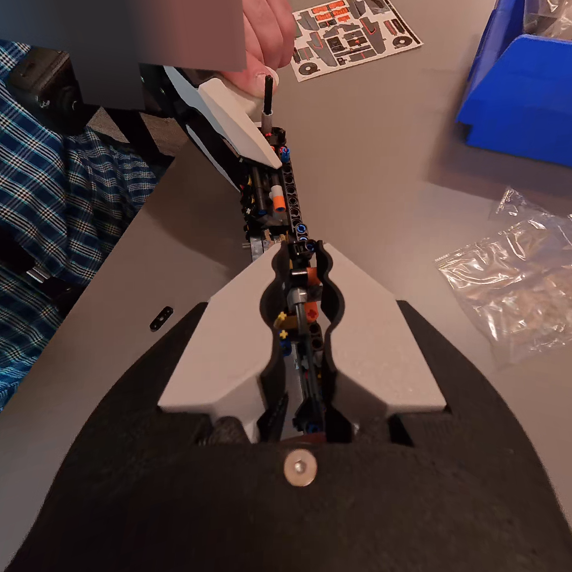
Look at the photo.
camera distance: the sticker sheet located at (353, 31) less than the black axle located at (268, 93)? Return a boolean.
false
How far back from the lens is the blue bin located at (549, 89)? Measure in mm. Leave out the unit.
190
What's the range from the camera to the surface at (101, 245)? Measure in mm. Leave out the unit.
326
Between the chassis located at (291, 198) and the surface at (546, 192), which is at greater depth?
surface at (546, 192)
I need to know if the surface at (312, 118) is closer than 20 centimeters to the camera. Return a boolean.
false
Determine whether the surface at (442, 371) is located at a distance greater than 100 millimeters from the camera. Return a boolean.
false
